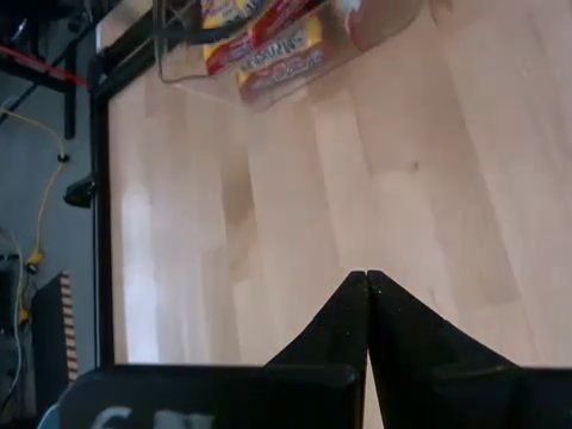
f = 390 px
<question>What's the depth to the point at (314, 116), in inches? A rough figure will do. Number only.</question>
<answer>16</answer>
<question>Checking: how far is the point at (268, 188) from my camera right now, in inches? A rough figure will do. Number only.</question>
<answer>17</answer>
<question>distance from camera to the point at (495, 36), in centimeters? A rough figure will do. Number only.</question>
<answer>30</answer>
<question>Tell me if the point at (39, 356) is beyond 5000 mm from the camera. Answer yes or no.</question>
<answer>No</answer>
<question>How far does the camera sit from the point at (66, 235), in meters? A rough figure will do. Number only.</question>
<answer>2.60</answer>
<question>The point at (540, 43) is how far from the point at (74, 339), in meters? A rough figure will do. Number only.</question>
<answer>2.62</answer>
